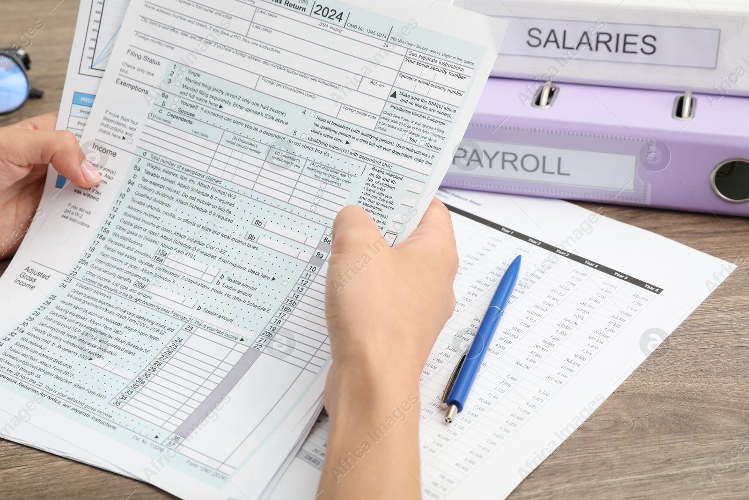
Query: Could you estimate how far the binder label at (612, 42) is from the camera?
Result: 65.3cm
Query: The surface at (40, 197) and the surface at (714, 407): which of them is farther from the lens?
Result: the surface at (40, 197)
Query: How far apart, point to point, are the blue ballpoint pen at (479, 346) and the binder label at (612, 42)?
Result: 26.4cm
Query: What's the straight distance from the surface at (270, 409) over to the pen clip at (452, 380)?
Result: 11.9cm
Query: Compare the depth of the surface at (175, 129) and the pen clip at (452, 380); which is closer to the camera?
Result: the pen clip at (452, 380)
